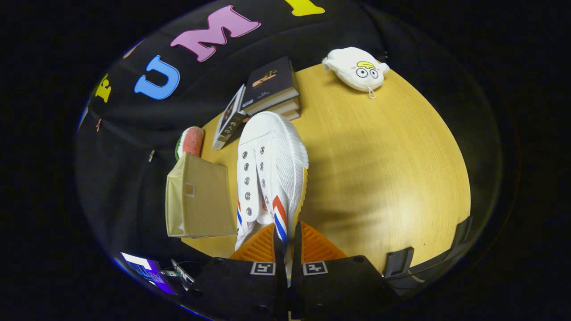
What's the range from the camera to the watermelon-slice toy at column 191, row 141? Round it.
Answer:
Roughly 25 inches
Quick one: depth of the white shoe at column 269, row 172? Round it.
Answer:
Roughly 6 inches
I'd like to know which is nearer the camera: the beige fabric storage box at column 200, row 200 or the table at column 383, row 164.
Answer:
The table
Please determine how far apart pixel column 296, row 196 and the beige fabric storage box at column 200, row 200 are. Round it.
Answer:
Roughly 13 inches
